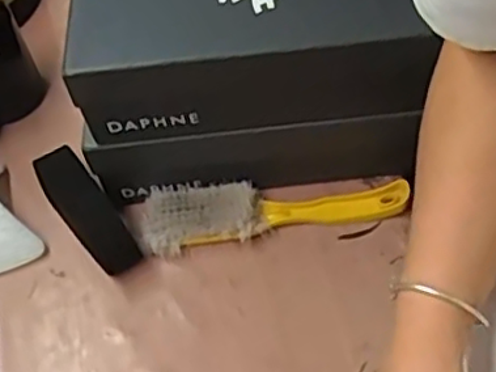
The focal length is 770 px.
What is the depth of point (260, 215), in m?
0.668
